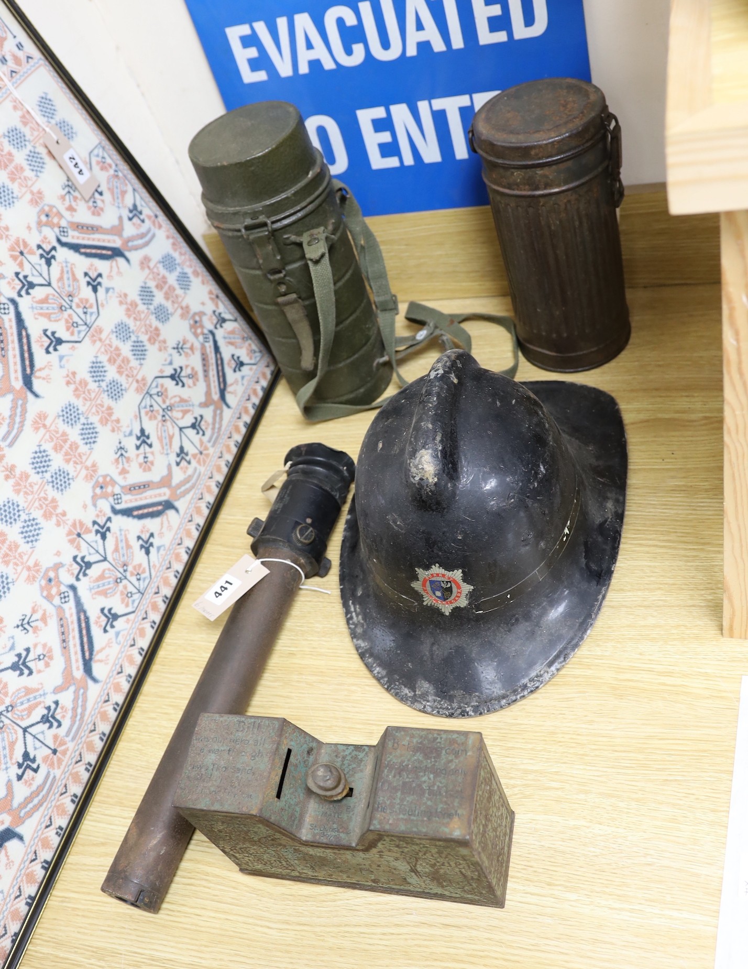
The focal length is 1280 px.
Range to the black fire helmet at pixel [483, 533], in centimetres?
Somewhere near 96.4 centimetres.
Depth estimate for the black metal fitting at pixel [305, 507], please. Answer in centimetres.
Around 114.2 centimetres.
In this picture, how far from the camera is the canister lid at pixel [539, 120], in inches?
Close to 42.4 inches.
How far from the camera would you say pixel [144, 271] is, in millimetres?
1228 millimetres from the camera.
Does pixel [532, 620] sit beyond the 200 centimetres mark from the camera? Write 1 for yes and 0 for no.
0
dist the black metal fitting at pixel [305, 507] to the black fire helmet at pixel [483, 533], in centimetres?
About 22.8 centimetres.
